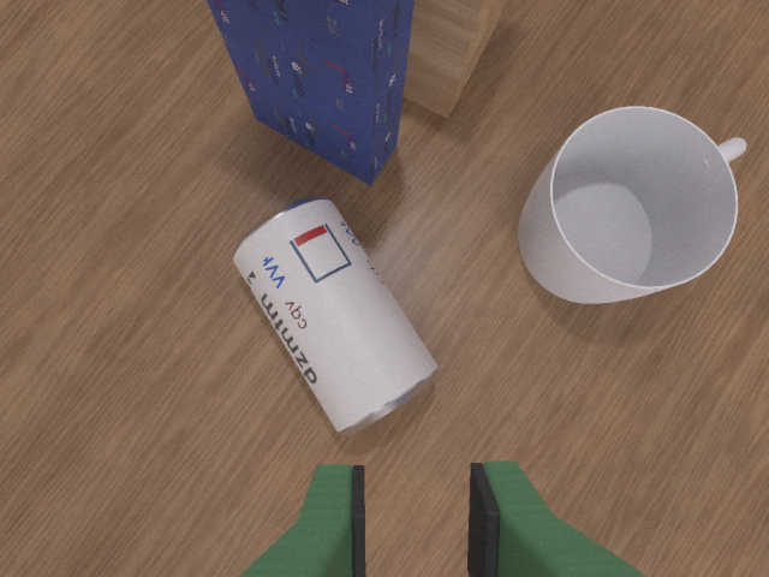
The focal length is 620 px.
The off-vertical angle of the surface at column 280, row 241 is 82 degrees.
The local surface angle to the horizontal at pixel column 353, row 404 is 31 degrees.
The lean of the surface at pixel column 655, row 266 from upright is 6 degrees.
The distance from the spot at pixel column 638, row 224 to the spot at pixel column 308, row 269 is 22 cm.
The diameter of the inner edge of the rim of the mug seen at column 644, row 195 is 9 cm.
